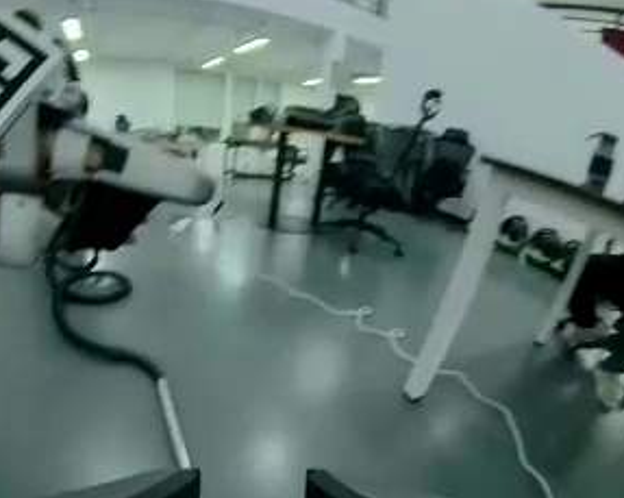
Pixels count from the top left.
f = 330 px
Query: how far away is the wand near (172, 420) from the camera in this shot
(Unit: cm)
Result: The camera is separated from the wand near (172, 420) by 67 cm.
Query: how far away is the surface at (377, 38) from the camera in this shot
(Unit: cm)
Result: Measured from the camera, the surface at (377, 38) is 481 cm away.
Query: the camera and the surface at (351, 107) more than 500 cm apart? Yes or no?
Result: No.
